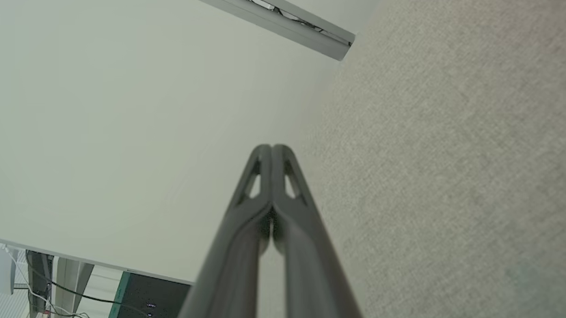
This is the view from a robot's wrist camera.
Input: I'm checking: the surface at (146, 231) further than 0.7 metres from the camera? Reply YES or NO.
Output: YES
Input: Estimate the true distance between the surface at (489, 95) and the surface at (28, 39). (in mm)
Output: 803 millimetres
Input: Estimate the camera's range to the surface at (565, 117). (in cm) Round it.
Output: 14 centimetres
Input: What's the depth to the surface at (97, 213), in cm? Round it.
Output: 99 centimetres
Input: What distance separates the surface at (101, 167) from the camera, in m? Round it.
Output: 0.87 metres
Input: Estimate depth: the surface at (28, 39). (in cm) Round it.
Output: 64 centimetres
